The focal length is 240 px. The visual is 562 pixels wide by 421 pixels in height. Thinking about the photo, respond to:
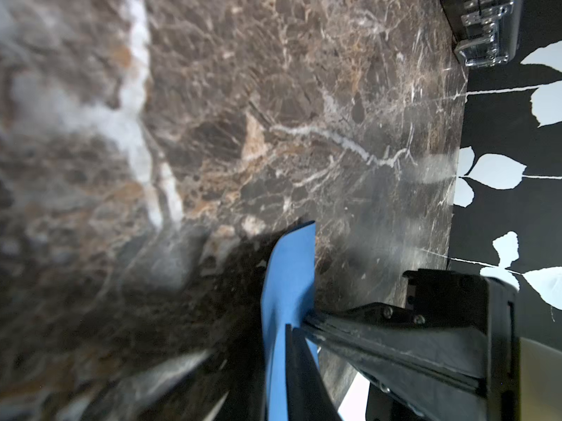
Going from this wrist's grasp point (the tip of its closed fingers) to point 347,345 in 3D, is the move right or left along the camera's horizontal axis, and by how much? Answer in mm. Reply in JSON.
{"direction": "right", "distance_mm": 30}

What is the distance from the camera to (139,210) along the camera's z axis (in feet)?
0.19

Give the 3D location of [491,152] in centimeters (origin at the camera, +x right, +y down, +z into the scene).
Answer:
(48.3, -12.6, 55.0)

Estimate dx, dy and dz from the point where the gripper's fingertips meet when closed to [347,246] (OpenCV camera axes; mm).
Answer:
(44, -27, 54)

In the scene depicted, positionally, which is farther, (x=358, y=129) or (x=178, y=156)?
(x=358, y=129)

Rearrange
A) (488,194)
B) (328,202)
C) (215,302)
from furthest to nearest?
(488,194) → (328,202) → (215,302)

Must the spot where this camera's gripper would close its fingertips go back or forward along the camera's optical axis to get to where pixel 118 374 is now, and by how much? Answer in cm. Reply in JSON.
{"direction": "back", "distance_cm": 3.7}

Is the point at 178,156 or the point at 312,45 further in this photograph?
the point at 312,45

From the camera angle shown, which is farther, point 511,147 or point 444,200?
point 511,147

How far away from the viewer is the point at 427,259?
38.3cm

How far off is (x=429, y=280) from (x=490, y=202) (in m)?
0.60

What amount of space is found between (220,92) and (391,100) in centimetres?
15.3

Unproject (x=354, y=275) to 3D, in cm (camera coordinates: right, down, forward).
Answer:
(5.1, 4.2, 16.6)

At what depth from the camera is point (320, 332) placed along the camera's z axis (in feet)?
0.34

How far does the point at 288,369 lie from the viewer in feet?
0.26

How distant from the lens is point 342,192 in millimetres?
137

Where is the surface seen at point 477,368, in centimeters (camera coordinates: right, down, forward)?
(7.8, 5.9, 9.7)

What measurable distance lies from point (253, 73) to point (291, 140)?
0.093 feet

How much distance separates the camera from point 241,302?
0.09 m

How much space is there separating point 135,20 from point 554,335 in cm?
90.9

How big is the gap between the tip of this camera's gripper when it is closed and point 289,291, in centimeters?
1.8

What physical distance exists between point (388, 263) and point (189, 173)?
0.688 ft

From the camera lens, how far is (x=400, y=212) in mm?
233

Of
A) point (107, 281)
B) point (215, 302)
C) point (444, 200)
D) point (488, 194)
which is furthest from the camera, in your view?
point (488, 194)

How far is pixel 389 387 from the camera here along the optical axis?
0.09 m

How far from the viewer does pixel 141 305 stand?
6.1cm

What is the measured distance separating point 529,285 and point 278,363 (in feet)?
2.53
